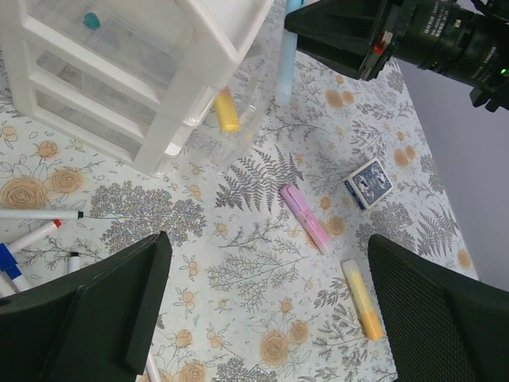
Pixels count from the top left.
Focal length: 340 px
(1) If the gripper moved right, as seen from its wrist camera, would that carry it toward the yellow highlighter @ (351,270)?
Solution: yes
(2) After mirroring the image top-to-bottom, which would appear higher, the purple highlighter @ (290,192) or the yellow highlighter @ (351,270)?
Solution: the yellow highlighter
